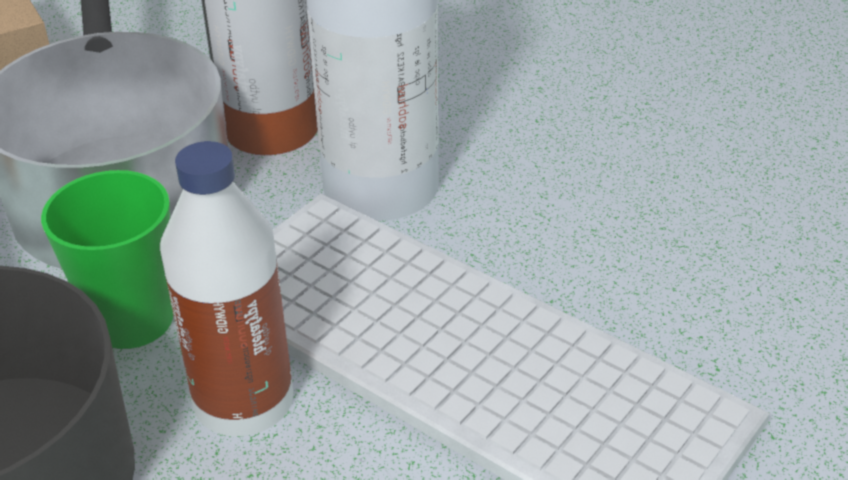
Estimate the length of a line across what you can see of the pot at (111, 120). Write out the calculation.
Physical size ≈ 18.1 cm
Edge pixels: (6, 213), (194, 48)
Apparent size = √((194 - 6)² + (213 - 48)²) = 250 px
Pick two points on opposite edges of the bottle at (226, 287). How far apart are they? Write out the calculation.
Physical size ≈ 6.1 cm
Edge pixels: (170, 295), (279, 281)
Apparent size = √((279 - 170)² + (295 - 281)²) = 110 px
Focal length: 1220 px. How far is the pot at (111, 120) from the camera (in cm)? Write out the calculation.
Distance from the camera = focal length · physical size / apparent size = 1220 · 18.1 / 250 = 88.3 cm
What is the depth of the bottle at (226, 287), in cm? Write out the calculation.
Distance from the camera = focal length · physical size / apparent size = 1220 · 6.1 / 110 = 67.7 cm
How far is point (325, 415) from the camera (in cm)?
75.0
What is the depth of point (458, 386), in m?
0.748
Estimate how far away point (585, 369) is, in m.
0.753
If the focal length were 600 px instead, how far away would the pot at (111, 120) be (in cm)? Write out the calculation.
Distance from the camera = focal length · physical size / apparent size = 600 · 18.1 / 250 = 43.4 cm
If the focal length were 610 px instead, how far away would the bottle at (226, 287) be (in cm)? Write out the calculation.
Distance from the camera = focal length · physical size / apparent size = 610 · 6.1 / 110 = 33.8 cm
